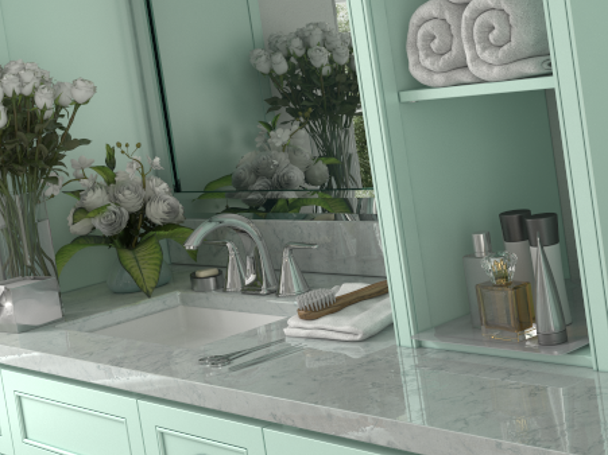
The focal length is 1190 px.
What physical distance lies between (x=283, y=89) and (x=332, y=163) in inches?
9.6

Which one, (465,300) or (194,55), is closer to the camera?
(465,300)

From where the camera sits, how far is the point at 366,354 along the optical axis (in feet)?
7.05

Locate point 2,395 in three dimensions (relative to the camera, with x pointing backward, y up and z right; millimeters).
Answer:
(-2856, -375, -677)

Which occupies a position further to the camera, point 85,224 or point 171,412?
point 85,224

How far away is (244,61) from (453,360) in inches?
52.5

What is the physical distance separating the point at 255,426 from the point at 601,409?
65cm

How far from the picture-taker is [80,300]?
319cm

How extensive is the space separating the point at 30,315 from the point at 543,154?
1293 millimetres

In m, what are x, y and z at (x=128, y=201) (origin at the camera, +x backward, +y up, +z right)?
(-3.11, 0.07, -0.44)

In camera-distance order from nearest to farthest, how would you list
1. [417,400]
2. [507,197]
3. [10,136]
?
[417,400] → [507,197] → [10,136]

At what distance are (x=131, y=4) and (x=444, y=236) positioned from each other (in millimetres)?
1621

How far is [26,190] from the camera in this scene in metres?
3.16

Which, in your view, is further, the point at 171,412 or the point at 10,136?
the point at 10,136

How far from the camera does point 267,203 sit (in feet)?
10.3

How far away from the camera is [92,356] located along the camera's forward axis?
8.26ft

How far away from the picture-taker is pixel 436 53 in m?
2.01

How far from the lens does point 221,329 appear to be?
3.00m

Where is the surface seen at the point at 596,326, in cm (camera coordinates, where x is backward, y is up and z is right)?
(-179, -15, 44)

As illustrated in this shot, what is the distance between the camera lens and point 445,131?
7.12ft

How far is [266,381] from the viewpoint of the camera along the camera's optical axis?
2.09m

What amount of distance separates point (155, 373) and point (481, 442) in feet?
2.74

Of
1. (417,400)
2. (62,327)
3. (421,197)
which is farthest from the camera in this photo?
(62,327)
